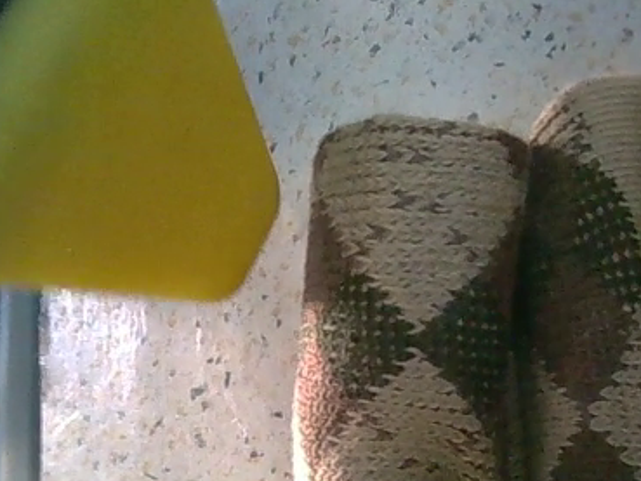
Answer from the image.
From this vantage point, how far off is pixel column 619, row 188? 82 mm
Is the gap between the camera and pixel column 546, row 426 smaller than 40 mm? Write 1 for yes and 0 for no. 0
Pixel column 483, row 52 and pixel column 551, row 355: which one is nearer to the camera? pixel column 551, row 355
